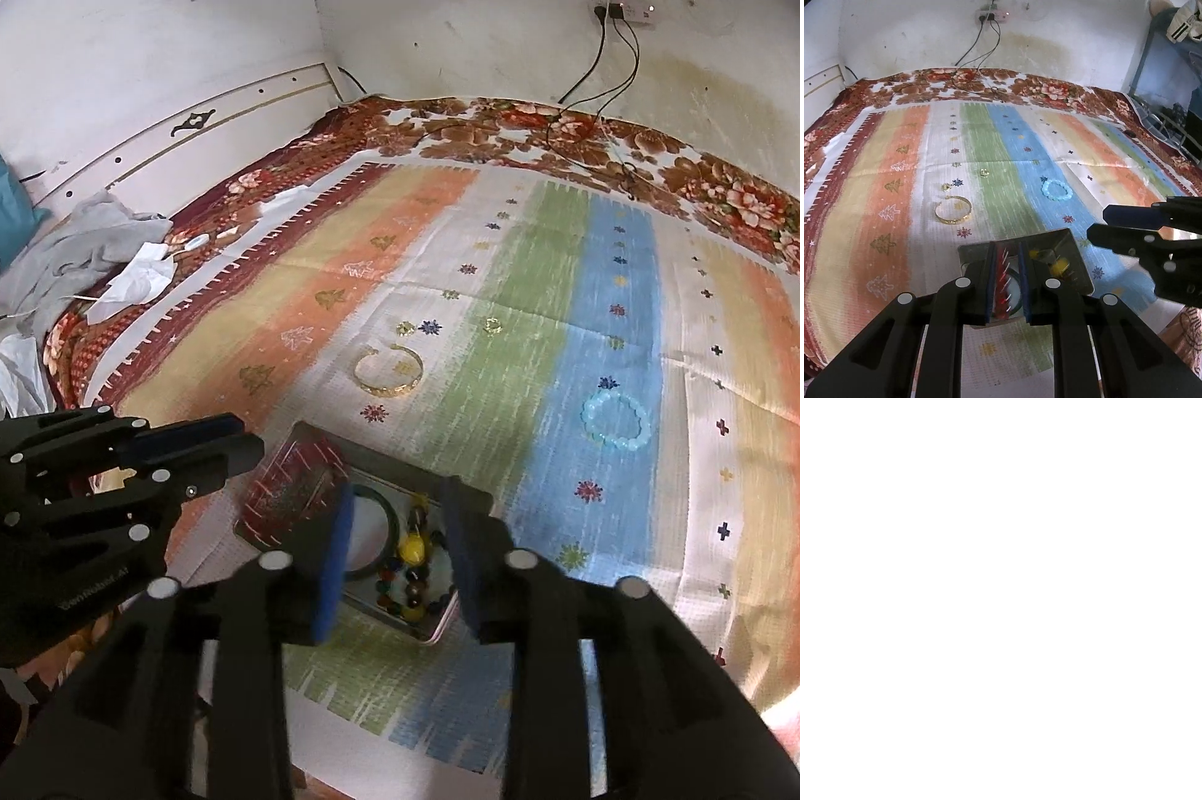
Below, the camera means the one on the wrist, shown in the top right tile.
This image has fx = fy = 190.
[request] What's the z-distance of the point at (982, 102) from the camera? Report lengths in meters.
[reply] From the lens, the point at (982, 102) is about 0.719 m away.
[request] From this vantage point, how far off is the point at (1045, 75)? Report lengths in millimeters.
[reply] In camera coordinates, the point at (1045, 75) has a depth of 1043 mm.
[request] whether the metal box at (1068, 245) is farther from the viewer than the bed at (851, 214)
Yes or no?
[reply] no
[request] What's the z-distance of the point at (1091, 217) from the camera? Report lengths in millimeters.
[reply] The z-distance from the camera to the point at (1091, 217) is 344 mm.
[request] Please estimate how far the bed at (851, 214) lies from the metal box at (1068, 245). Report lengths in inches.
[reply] The distance separating the bed at (851, 214) and the metal box at (1068, 245) is roughly 14.5 in.
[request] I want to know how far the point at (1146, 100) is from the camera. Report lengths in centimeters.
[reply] The z-distance from the camera to the point at (1146, 100) is 112.2 cm.
